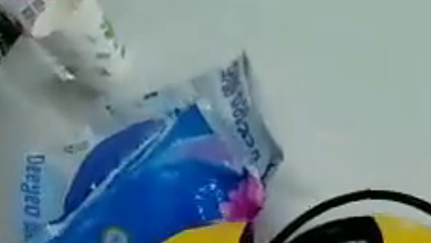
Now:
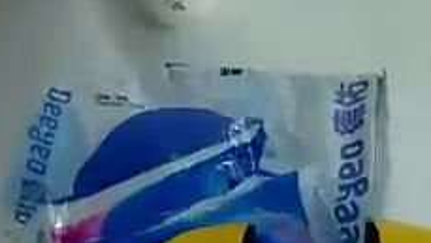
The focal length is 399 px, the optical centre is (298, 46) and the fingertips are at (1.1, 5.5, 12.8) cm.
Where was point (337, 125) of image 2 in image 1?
[225, 93]
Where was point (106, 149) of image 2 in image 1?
[81, 173]
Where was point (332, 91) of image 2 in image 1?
[218, 76]
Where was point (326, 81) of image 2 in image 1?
[213, 72]
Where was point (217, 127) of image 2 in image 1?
[153, 127]
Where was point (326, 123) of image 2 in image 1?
[219, 95]
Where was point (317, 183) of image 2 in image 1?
[226, 138]
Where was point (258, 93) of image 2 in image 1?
[172, 97]
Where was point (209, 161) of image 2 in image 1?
[152, 145]
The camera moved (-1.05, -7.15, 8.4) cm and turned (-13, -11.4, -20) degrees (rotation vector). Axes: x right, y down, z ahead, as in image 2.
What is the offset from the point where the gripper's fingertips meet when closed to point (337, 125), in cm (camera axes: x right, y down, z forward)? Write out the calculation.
Same point in image 1: (225, 93)
Lens distortion: small
With the camera's turn undone = (225, 93) rotated by (13, 11.4, 20) degrees = (308, -10)
Disparity in y = -10 - 125 = -135 px
Pixels from centre = -10 - 46 = -56 px
Depth = (focal length * move down - pixels from centre * move ahead) / disparity = (399 * (-7.15) - (-56) * 8.4) / (-135) = (-2852.85 - (-470.4)) / (-135) = -2382.45 / (-135) = 17.6 cm
Right of the camera = (x - centre x) * depth / focal length = (337 - 298) * 17.6 / 399 = 1.7 cm
Down from the camera = (y - centre y) * depth / focal length = (125 - 46) * 17.6 / 399 = 3.5 cm
From the fingertips = (right, down, depth) - fingertips = (1.7, 3.5, 17.6) - (1.1, 5.5, 12.8) = (0.6, -2.0, 4.8) cm
Between the fingers? no
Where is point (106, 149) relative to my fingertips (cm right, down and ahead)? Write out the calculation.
Same point in image 1: (81, 173)
Lens distortion: large, but it mostly cancels out here
With the camera's turn undone = (81, 173) rotated by (13, 11.4, 20) degrees = (166, 14)
Disparity in y = 14 - 149 = -135 px
Pixels from centre = 14 - 46 = -32 px
Depth = (focal length * move down - pixels from centre * move ahead) / disparity = (399 * (-7.15) - (-32) * 8.4) / (-135) = (-2852.85 - (-268.8)) / (-135) = -2584.05 / (-135) = 19.1 cm
Right of the camera ~ -10.3 cm
Down from the camera ~ 5.5 cm
From the fingertips = (right, down, depth) - fingertips = (-10.3, 5.5, 19.1) - (1.1, 5.5, 12.8) = (-11.4, 0.0, 6.3) cm
Between the fingers? no
